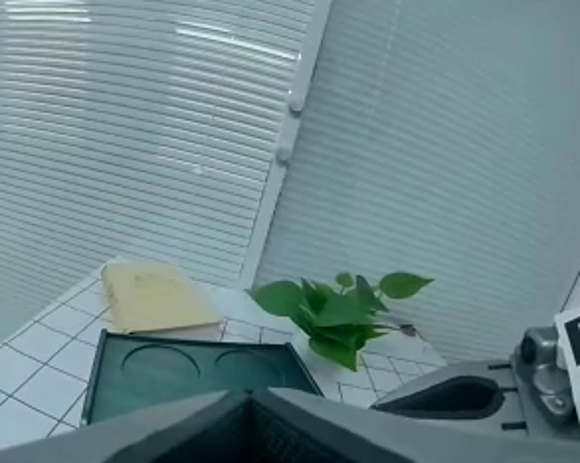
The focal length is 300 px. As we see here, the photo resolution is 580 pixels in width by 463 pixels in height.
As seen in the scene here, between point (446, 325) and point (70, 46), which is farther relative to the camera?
point (446, 325)

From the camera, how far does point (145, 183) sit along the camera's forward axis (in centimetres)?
63.7

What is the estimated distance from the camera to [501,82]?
2.189ft

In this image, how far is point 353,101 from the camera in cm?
64.4

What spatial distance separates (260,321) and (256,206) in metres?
0.26

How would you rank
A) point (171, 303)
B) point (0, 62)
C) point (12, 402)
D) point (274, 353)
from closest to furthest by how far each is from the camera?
point (12, 402) < point (274, 353) < point (171, 303) < point (0, 62)

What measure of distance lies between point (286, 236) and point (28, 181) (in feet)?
2.24

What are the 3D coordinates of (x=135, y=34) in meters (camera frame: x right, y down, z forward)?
(-0.332, -0.454, 0.552)

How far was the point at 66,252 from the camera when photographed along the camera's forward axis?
65.0cm

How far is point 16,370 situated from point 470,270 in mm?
975

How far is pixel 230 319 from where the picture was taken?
54.9 centimetres

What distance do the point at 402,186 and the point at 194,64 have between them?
21.57 inches

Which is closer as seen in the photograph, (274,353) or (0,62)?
(274,353)

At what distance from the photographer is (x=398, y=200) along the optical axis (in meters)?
0.71

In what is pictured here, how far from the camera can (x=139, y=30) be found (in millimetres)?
551

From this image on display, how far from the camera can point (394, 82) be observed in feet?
2.11

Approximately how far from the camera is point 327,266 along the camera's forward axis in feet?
2.38

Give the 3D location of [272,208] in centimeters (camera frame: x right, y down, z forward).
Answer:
(-3.9, -5.1, 66.6)

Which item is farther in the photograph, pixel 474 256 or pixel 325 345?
pixel 474 256

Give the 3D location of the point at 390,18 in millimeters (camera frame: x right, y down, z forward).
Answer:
(243, -485, 606)

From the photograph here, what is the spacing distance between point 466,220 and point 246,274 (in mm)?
576

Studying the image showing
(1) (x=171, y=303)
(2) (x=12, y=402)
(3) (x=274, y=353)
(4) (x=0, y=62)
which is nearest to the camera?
(2) (x=12, y=402)

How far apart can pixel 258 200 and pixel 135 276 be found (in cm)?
31.4
